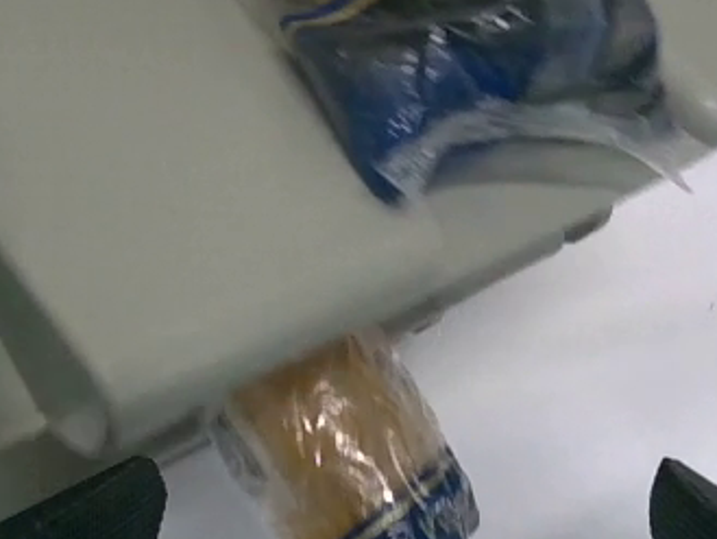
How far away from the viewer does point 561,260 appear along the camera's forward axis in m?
0.478

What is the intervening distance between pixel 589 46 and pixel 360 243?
0.046 meters

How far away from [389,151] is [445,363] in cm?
29.3

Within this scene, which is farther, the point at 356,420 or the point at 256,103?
the point at 356,420

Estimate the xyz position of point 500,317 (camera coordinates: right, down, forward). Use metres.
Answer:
(0.073, 0.025, 0.439)

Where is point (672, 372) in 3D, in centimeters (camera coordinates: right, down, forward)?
(18.5, 6.0, 48.9)

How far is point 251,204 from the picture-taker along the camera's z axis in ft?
0.390

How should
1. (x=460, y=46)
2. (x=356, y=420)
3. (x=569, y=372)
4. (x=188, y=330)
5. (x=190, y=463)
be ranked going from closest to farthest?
(x=188, y=330), (x=460, y=46), (x=356, y=420), (x=190, y=463), (x=569, y=372)

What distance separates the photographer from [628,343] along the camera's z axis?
1.575 feet

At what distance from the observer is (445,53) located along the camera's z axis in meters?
0.125

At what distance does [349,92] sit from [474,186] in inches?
1.06

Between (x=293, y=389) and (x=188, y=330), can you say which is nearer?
(x=188, y=330)

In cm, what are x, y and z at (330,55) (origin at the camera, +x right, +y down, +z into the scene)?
(-0.4, -3.1, 12.9)

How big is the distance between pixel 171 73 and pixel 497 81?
4.6 centimetres

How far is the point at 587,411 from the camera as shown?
17.47 inches

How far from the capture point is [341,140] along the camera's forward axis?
0.130 metres

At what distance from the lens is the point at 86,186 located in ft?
0.355

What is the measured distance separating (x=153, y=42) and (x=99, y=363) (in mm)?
51

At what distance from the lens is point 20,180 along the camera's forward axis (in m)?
0.104

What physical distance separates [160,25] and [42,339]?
0.052 meters

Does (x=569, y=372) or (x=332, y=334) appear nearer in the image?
(x=332, y=334)

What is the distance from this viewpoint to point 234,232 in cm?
11.5

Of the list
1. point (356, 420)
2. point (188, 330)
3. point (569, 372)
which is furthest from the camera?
point (569, 372)
